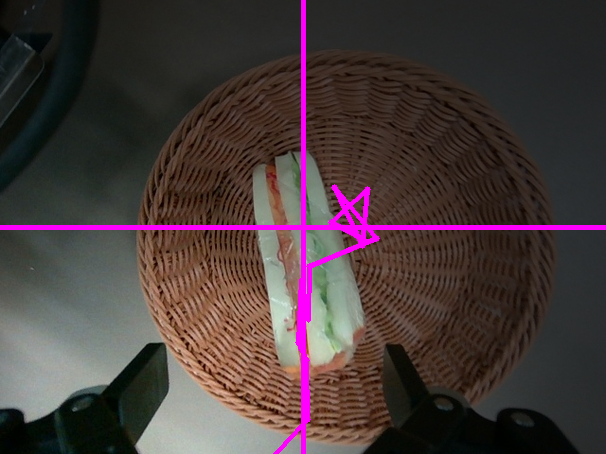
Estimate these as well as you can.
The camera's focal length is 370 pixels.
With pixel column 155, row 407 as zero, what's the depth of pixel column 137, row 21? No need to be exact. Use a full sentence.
The range offset of pixel column 137, row 21 beyond pixel column 155, row 407 is 6 inches.
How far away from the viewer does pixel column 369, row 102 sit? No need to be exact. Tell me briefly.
The depth at pixel column 369, row 102 is 10 inches.
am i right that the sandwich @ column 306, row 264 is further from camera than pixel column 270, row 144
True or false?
false
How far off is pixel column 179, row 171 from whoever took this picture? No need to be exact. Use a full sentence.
Relative to the camera, pixel column 179, row 171 sits at a depth of 10 inches.
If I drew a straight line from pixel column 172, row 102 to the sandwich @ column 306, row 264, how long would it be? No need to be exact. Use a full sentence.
The real-world distance between pixel column 172, row 102 and the sandwich @ column 306, row 264 is approximately 7 inches.
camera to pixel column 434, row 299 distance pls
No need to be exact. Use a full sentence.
Looking through the camera, pixel column 434, row 299 is about 12 inches away.
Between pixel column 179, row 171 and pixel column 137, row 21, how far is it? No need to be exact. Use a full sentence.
The actual distance between pixel column 137, row 21 and pixel column 179, row 171 is close to 5 inches.
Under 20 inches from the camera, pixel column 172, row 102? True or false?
true
